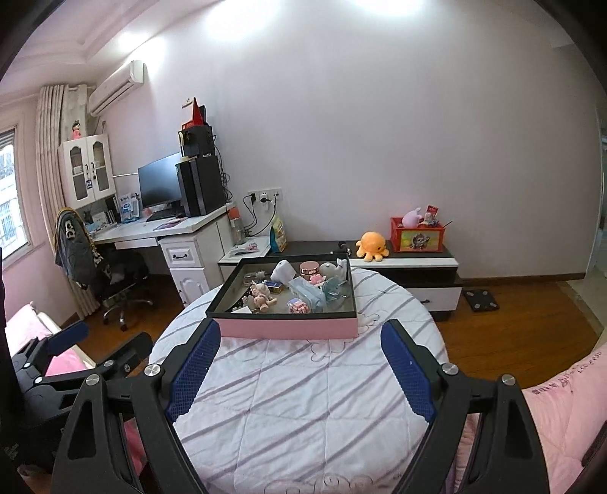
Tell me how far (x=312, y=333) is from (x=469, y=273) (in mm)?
1707

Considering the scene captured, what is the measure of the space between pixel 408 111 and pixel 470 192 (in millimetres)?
693

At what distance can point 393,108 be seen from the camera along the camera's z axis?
115.5 centimetres

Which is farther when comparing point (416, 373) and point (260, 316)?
point (260, 316)

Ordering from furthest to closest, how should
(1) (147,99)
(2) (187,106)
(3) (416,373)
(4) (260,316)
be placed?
(1) (147,99), (2) (187,106), (4) (260,316), (3) (416,373)

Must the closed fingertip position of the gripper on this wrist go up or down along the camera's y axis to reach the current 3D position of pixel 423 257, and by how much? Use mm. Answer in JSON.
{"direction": "up", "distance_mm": 52}

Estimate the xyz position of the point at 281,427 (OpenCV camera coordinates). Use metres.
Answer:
(-0.023, 0.217, 0.248)

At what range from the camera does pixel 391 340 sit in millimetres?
100

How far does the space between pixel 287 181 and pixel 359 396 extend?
142.6cm

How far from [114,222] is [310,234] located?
2.07 m

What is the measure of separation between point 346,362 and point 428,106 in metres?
1.56

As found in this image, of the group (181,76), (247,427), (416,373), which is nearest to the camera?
(416,373)

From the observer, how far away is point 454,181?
125.3 centimetres

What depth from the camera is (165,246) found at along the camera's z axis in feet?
4.13

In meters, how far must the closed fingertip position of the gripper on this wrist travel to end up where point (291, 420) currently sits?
0.22

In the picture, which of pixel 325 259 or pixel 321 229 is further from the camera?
pixel 321 229

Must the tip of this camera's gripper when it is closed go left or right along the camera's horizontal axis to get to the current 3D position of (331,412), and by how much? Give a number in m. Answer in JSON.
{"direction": "right", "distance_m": 0.041}

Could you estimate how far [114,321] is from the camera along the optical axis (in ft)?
5.16

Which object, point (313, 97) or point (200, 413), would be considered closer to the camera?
point (200, 413)

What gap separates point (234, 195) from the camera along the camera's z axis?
63.36 inches

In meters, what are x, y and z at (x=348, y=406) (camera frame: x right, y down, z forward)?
(0.066, 0.196, 0.266)

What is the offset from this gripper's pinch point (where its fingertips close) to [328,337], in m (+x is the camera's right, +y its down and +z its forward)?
(0.050, 0.098, 0.264)

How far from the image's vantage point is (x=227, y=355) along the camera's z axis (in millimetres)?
377

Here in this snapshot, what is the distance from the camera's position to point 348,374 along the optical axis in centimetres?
31.8

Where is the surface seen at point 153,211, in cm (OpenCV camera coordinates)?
(-129.7, -43.9, 176.6)

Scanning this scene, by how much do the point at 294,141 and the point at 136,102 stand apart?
5.299 ft

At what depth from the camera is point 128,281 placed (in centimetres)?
151.2
